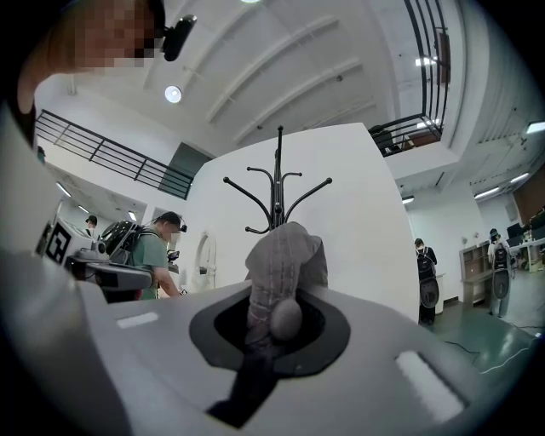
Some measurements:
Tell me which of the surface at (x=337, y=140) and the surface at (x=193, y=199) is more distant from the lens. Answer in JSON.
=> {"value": "surface at (x=193, y=199)"}
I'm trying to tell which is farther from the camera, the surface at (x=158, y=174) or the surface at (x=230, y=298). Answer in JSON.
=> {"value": "surface at (x=158, y=174)"}
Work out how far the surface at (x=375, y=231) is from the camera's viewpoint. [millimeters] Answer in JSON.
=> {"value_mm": 438}
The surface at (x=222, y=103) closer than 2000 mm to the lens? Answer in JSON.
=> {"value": false}
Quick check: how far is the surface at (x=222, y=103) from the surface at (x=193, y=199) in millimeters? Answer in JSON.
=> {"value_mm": 3667}
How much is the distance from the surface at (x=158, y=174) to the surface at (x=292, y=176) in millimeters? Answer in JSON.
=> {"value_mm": 4321}
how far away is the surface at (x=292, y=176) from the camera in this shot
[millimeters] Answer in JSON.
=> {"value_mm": 835}
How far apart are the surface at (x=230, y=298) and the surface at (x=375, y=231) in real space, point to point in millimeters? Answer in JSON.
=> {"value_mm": 570}
